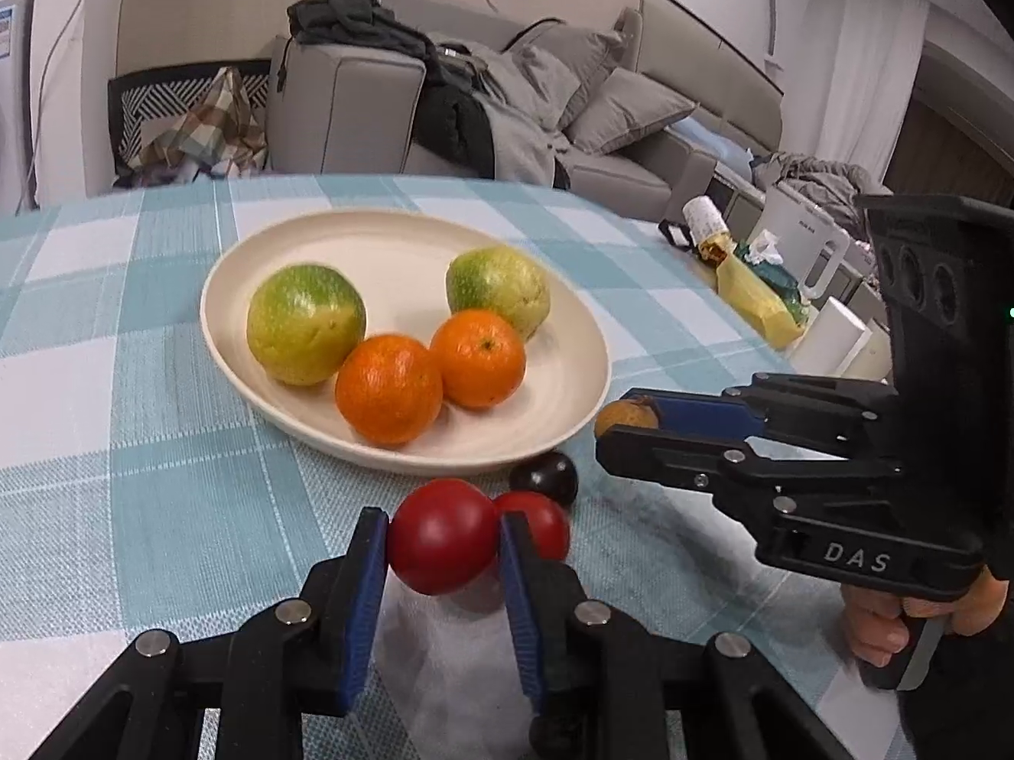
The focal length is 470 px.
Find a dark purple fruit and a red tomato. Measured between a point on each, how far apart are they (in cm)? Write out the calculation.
Dark purple fruit: pixel (551, 475), depth ≈ 16.4 cm
Red tomato: pixel (445, 530), depth ≈ 11.3 cm
Difference in the image plane ≈ 3.9 cm
Depth difference = 16.4 - 11.3 = 5.1 cm
Straight-line distance = sqrt(difference in the image plane^2 + depth difference^2) = sqrt(3.9^2 + 5.1^2) = 6.4 cm
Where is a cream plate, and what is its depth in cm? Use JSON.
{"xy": [394, 254], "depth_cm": 28.1}
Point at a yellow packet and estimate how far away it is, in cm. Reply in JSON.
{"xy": [742, 288], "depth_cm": 56.2}
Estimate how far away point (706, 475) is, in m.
0.131
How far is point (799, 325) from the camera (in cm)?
55.3
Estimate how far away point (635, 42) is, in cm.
144.9
